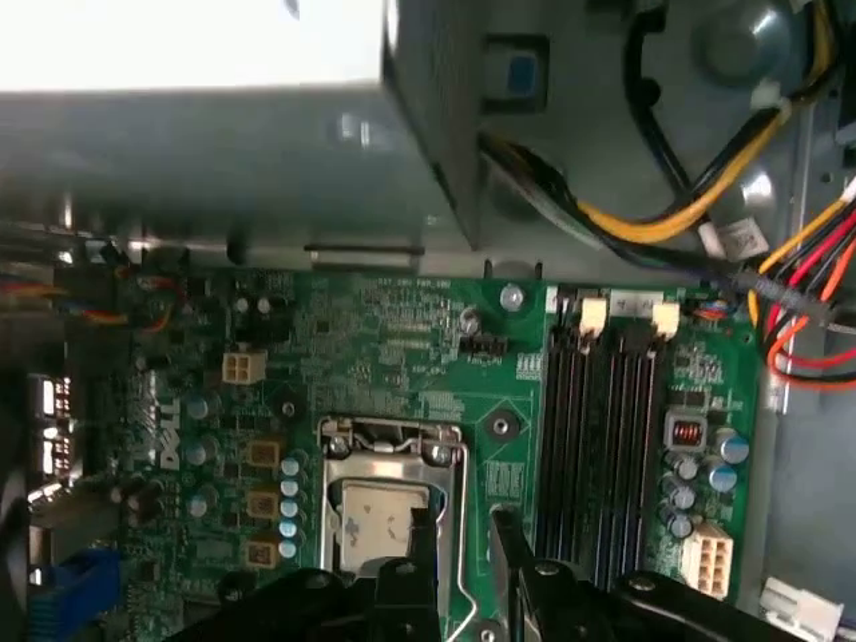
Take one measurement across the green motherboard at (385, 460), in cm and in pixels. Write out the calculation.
Real size ~ 15.0 cm
Edge pixels: (122, 454), (537, 464)
Apparent size = sqrt((537 - 122)**2 + (464 - 454)**2) = 415 px
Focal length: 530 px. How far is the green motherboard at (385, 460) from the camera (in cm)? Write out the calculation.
Depth = focal length * real size / apparent size = 530 * 15.0 / 415 = 19.2 cm
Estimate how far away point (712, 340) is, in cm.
16.4
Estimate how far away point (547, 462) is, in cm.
16.8
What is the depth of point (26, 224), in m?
0.154
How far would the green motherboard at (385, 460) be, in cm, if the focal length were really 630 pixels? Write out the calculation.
Depth = focal length * real size / apparent size = 630 * 15.0 / 415 = 22.8 cm
